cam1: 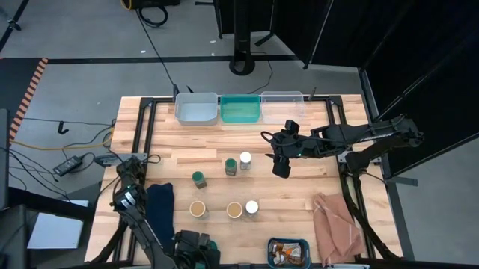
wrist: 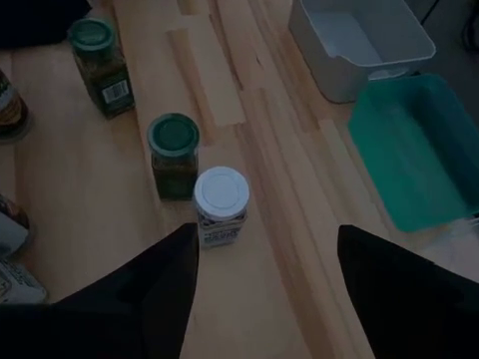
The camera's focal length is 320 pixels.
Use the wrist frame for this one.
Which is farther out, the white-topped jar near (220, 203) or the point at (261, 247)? The point at (261, 247)
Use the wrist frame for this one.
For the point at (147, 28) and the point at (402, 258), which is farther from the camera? The point at (147, 28)
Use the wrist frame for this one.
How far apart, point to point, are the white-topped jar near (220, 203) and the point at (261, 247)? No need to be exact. 5 inches
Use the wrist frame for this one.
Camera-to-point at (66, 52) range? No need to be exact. 17 inches
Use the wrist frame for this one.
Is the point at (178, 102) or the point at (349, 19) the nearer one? The point at (178, 102)
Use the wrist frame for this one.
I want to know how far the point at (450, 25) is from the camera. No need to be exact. 78 inches
